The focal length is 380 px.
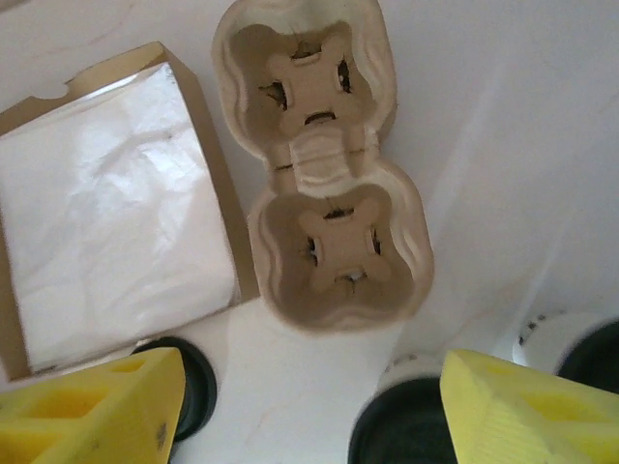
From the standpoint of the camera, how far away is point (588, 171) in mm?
272

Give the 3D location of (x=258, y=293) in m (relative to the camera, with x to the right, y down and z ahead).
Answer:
(-0.037, 0.047, 0.290)

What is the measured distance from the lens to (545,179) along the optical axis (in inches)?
10.93

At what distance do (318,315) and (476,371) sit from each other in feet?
0.522

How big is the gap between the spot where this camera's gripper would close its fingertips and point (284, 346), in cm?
22.7

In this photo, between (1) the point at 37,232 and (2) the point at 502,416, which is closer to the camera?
(2) the point at 502,416

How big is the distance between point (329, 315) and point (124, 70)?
25.1cm

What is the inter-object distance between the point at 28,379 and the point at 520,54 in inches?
18.33

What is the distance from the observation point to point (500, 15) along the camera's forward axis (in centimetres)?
28.9

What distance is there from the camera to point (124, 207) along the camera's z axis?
0.311 meters

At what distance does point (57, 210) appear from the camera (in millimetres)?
327

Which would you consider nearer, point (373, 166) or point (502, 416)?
point (502, 416)

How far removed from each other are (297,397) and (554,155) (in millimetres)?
271

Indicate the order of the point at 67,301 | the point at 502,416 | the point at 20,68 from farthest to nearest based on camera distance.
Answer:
the point at 20,68 → the point at 67,301 → the point at 502,416

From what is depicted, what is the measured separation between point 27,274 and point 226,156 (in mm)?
203

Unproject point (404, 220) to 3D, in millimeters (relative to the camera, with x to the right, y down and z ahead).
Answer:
(56, -6, 219)

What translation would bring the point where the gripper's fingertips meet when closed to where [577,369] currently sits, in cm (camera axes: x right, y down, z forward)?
(12.1, 2.9, 7.7)

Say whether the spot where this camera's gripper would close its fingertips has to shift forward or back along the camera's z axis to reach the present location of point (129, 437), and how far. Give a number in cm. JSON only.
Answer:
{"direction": "back", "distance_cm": 2.5}

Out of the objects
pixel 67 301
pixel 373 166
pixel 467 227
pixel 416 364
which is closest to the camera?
pixel 373 166

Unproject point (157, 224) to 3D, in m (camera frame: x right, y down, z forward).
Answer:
(-0.121, -0.006, 0.306)

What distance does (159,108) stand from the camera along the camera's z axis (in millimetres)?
294

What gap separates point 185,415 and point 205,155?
20.8cm

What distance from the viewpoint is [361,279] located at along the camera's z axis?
0.851 feet

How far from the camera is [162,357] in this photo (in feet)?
0.276

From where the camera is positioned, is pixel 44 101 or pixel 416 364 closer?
pixel 416 364

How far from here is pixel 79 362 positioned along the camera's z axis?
308 millimetres

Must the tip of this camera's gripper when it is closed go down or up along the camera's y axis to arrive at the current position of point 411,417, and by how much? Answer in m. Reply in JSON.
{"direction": "down", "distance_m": 0.053}
